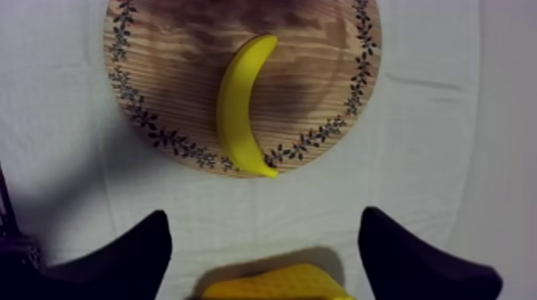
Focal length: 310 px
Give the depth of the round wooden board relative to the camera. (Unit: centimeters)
28.5
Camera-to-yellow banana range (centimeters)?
29.0
